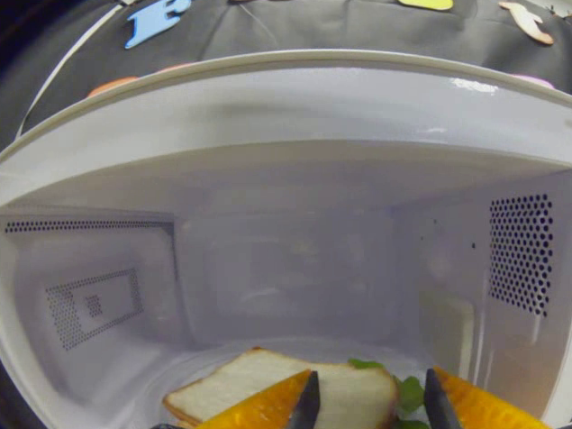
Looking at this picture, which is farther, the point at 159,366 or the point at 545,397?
the point at 159,366

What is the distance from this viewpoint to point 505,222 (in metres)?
0.108

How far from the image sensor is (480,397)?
0.071 metres

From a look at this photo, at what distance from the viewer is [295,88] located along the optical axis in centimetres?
7.1

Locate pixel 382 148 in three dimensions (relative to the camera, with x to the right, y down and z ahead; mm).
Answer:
(24, -21, 72)

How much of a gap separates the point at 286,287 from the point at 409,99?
290 millimetres

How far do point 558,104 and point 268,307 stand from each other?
1.101 ft

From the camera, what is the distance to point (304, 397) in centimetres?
9.6

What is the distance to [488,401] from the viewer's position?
0.216 feet

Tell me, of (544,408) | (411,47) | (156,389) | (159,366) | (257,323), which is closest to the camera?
(544,408)

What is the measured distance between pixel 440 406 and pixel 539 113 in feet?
0.429

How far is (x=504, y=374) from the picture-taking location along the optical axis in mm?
93

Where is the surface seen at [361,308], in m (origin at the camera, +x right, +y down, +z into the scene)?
(0.086, 0.124, 0.309)

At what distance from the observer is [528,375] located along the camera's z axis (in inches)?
2.96

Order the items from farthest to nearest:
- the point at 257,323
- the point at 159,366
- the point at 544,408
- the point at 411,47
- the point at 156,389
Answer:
1. the point at 411,47
2. the point at 257,323
3. the point at 159,366
4. the point at 156,389
5. the point at 544,408

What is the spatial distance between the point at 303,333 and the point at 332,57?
0.322m

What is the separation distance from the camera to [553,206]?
0.076 m

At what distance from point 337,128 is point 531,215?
0.095 m

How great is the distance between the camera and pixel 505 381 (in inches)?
3.55

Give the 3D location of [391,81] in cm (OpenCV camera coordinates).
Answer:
(2.5, -4.3, 6.8)

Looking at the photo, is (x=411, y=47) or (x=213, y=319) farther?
(x=411, y=47)

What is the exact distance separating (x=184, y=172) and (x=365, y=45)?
2.205ft

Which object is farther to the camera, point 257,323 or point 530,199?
point 257,323
